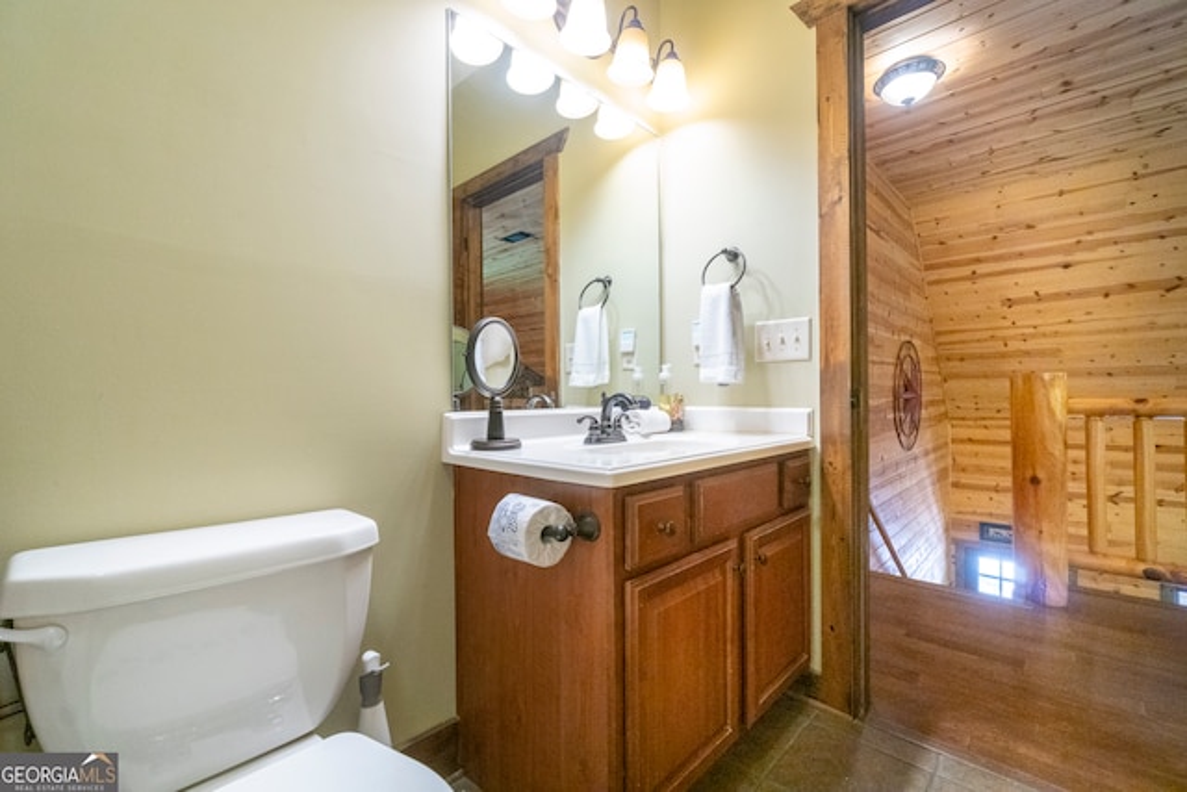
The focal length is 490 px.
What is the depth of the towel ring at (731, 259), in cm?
171.1
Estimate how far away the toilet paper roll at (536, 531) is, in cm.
92.3
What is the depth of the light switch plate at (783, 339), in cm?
159.6
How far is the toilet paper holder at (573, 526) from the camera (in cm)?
93.2
